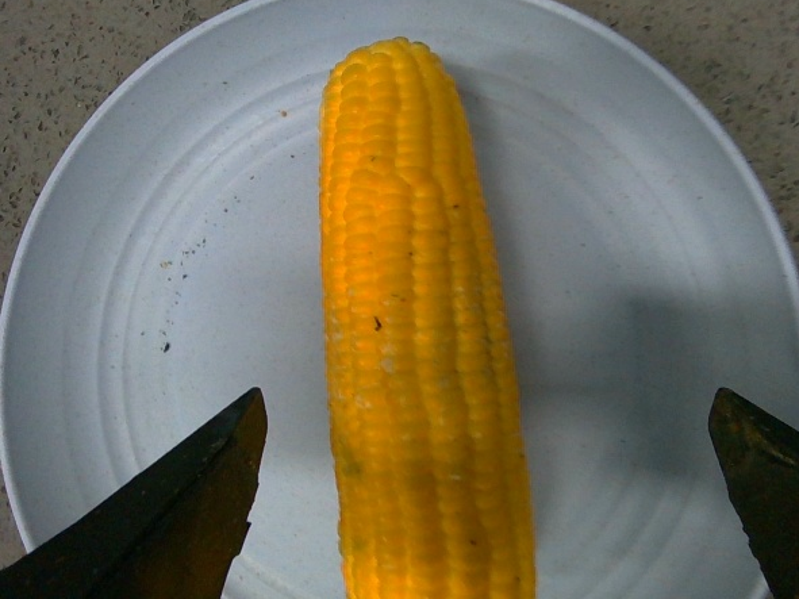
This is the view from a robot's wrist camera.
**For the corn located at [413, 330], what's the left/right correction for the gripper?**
0.5 inches to the left

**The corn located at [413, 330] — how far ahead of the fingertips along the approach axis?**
0.9 inches

